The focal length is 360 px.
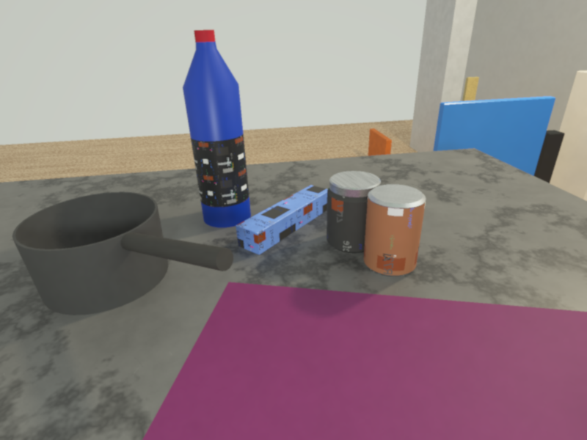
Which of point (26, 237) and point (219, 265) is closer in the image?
point (219, 265)

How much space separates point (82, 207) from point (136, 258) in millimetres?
164

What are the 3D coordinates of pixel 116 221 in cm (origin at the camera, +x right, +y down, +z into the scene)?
(-27.9, 0.3, 57.2)

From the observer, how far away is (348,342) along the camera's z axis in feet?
1.299

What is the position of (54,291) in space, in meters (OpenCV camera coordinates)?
(-0.285, 0.085, 0.434)

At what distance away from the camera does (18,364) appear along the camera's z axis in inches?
15.09

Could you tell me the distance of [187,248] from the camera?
14.15 inches

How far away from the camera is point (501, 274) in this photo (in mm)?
497

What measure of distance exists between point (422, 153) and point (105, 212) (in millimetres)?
795

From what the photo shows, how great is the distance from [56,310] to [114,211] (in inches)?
6.66

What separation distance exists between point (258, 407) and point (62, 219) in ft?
1.320

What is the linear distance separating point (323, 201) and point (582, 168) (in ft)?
7.186

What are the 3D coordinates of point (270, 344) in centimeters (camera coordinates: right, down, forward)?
(-2.5, 13.6, 39.7)

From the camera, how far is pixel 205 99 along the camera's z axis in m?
0.545

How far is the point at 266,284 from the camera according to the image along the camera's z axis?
1.615ft

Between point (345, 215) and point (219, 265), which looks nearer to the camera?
point (219, 265)

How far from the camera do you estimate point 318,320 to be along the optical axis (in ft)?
1.404

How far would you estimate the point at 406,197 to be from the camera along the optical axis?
18.36 inches

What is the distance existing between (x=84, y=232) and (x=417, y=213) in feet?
1.602

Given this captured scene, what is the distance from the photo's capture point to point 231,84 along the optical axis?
55.7 centimetres

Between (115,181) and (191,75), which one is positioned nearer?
(191,75)

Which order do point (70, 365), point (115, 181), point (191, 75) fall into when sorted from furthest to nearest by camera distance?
point (115, 181), point (191, 75), point (70, 365)

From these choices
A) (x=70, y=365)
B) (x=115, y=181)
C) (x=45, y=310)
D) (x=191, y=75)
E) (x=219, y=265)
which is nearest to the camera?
(x=219, y=265)
